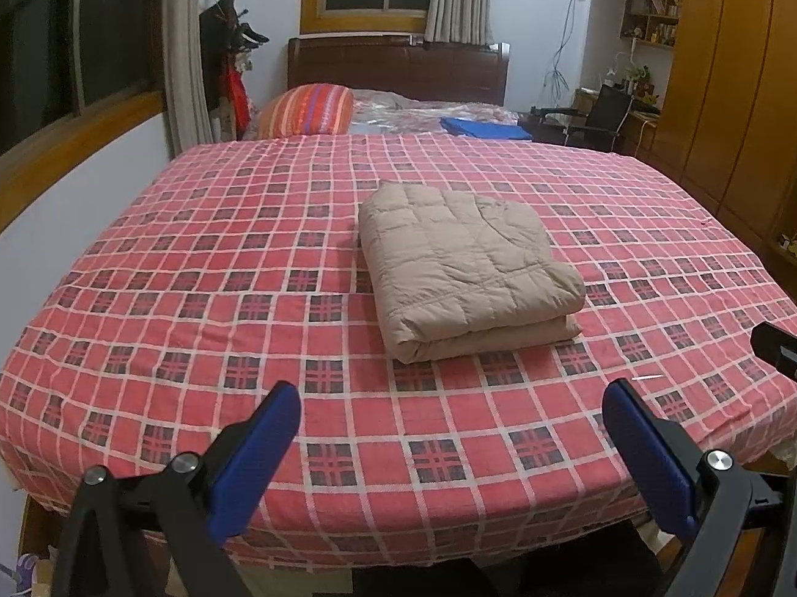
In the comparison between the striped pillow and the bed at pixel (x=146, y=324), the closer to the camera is the bed.
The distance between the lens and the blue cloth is 2.035 m.
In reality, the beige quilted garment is 0.216 m wide.
